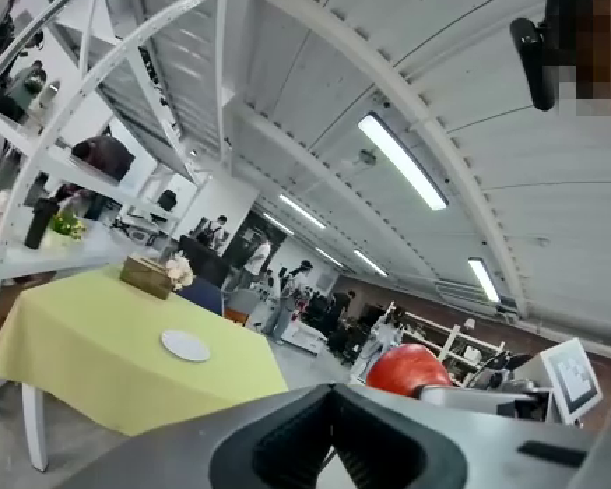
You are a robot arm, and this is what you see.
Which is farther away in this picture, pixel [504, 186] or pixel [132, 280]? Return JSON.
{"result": "pixel [504, 186]"}
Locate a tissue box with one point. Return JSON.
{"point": [147, 275]}
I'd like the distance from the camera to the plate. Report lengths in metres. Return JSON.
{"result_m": 0.55}
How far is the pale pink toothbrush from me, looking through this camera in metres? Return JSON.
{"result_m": null}
